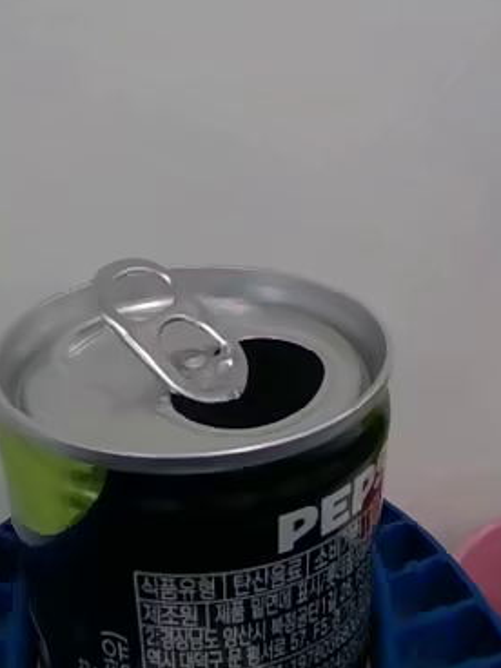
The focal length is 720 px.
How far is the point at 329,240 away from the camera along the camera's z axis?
10.02 inches

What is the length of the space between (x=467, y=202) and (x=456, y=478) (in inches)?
5.30

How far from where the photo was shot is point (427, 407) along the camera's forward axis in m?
0.311

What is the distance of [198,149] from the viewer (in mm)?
226

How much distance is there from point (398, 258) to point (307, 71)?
0.078m

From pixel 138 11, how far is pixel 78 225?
67 millimetres

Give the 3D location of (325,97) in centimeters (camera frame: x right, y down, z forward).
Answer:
(2.5, -8.0, 23.9)

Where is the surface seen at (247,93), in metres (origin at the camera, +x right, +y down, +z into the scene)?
(-0.001, -0.078, 0.227)

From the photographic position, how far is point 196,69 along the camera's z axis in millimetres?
218

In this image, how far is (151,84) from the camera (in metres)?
0.214

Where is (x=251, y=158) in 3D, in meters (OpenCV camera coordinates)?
(0.000, -0.058, 0.234)

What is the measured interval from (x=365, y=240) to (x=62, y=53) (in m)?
0.123

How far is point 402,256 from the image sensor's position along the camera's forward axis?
270 millimetres

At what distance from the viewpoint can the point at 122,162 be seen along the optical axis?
0.217 meters

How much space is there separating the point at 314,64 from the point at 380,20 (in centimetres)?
2.9

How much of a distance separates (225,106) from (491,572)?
233 millimetres

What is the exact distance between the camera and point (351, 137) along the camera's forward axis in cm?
24.7

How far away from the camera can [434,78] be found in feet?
0.832
